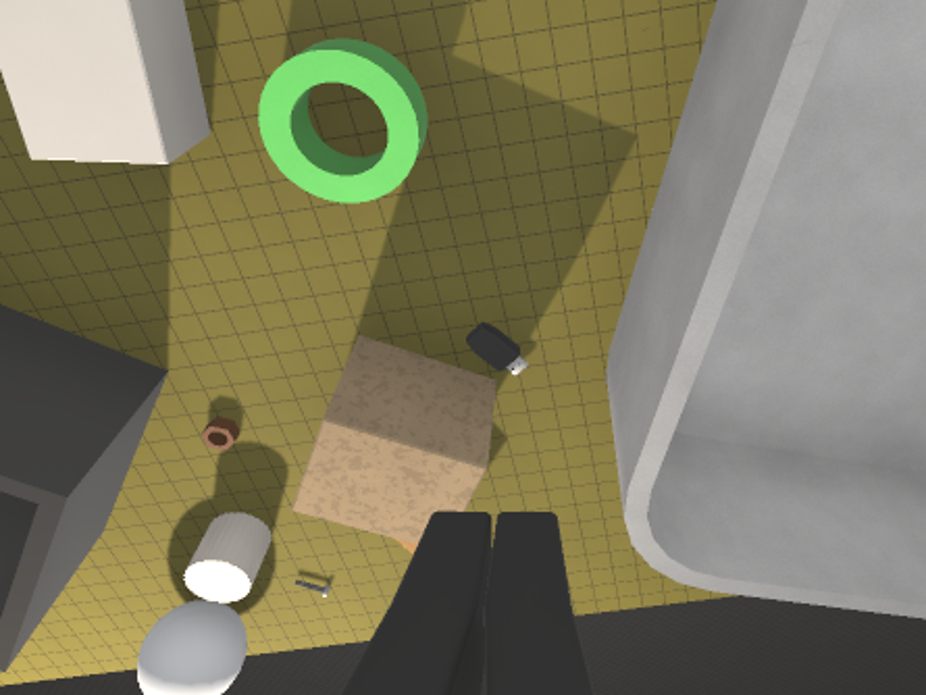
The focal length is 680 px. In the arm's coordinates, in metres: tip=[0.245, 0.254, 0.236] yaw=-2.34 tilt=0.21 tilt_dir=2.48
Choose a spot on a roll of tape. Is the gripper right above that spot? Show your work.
Roll of tape: at (302, 138)
Going straight down, the gripper lands at: (524, 181)
Error right in the image ≈ -0.076 m
Error up in the image ≈ 0.021 m
Image right, in the arm's axes = (cos(yaw), sin(yaw)) = (cos(-2.34), sin(-2.34)) = (-0.696, -0.718)
Image up, in the arm's axes = (-sin(yaw), cos(yaw)) = (0.718, -0.696)
Move = error right × image right + error up × image up = -0.076 × (-0.696, -0.718) + 0.021 × (0.718, -0.696) = (0.068, 0.040) m
Target = tip + move = (0.245, 0.254) + (0.068, 0.040) = (0.313, 0.294) m
Length of the move = √(0.068² + 0.040²) = 0.079 m
Lined up (within 0.02 m)? 0.079 ≥ 0.02, so no
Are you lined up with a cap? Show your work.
Cap: at (227, 558)
Going straight down, the gripper lands at: (524, 181)
Error right in the image ≈ -0.139 m
Error up in the image ≈ -0.176 m
Image right, in the arm's axes = (cos(yaw), sin(yaw)) = (cos(-2.34), sin(-2.34)) = (-0.696, -0.718)
Image up, in the arm's axes = (-sin(yaw), cos(yaw)) = (0.718, -0.696)
Move = error right × image right + error up × image up = -0.139 × (-0.696, -0.718) + (-0.176) × (0.718, -0.696) = (-0.030, 0.222) m
Target = tip + move = (0.245, 0.254) + (-0.030, 0.222) = (0.215, 0.476) m
Length of the move = √((-0.030)² + 0.222²) = 0.224 m
Lined up (within 0.02 m)? 0.224 ≥ 0.02, so no
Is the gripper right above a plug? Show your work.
Plug: at (496, 348)
Going straight down, the gripper lands at: (524, 181)
Error right in the image ≈ -0.012 m
Error up in the image ≈ -0.071 m
Image right, in the arm's axes = (cos(yaw), sin(yaw)) = (cos(-2.34), sin(-2.34)) = (-0.696, -0.718)
Image up, in the arm's axes = (-sin(yaw), cos(yaw)) = (0.718, -0.696)
Move = error right × image right + error up × image up = -0.012 × (-0.696, -0.718) + (-0.071) × (0.718, -0.696) = (-0.043, 0.058) m
Target = tip + move = (0.245, 0.254) + (-0.043, 0.058) = (0.202, 0.312) m
Length of the move = √((-0.043)² + 0.058²) = 0.072 m
Lined up (within 0.02 m)? 0.072 ≥ 0.02, so no
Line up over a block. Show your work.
Block: at (82, 9)
Going straight down, the gripper lands at: (524, 181)
Error right in the image ≈ -0.124 m
Error up in the image ≈ 0.065 m
Image right, in the arm's axes = (cos(yaw), sin(yaw)) = (cos(-2.34), sin(-2.34)) = (-0.696, -0.718)
Image up, in the arm's axes = (-sin(yaw), cos(yaw)) = (0.718, -0.696)
Move = error right × image right + error up × image up = -0.124 × (-0.696, -0.718) + 0.065 × (0.718, -0.696) = (0.133, 0.044) m
Target = tip + move = (0.245, 0.254) + (0.133, 0.044) = (0.378, 0.298) m
Length of the move = √(0.133² + 0.044²) = 0.140 m
Lined up before moving (within 0.02 m)? 0.140 ≥ 0.02, so no
